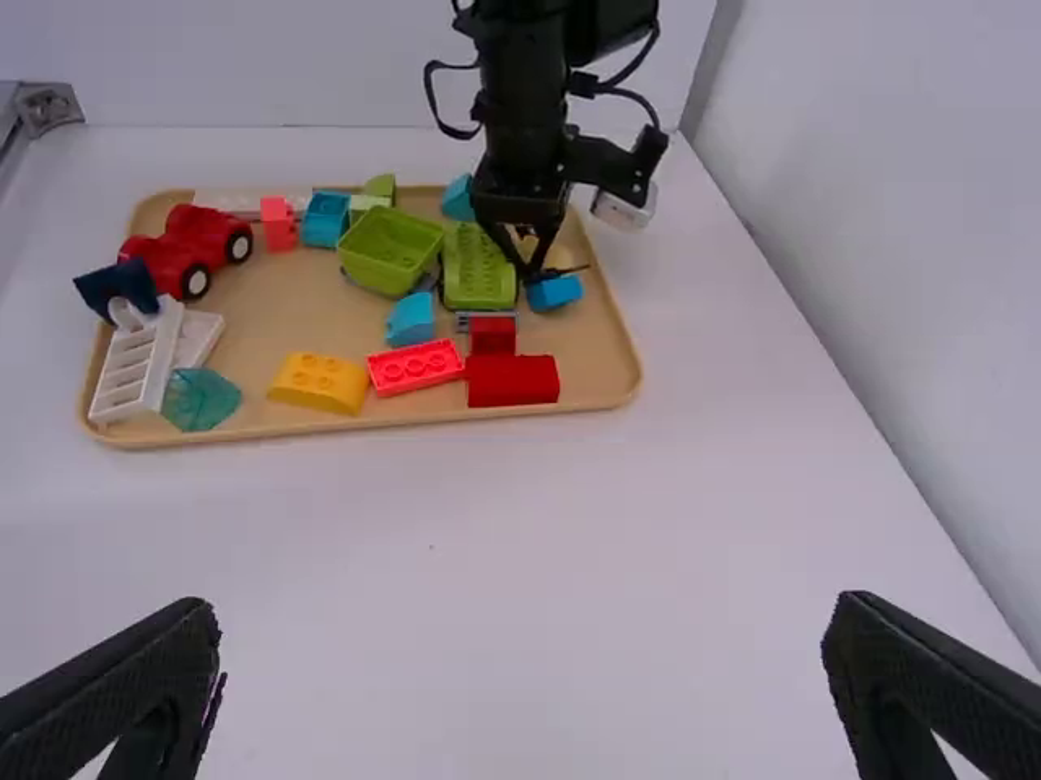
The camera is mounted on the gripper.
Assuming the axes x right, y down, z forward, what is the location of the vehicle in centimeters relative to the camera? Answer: -24.2, -12.0, 48.2
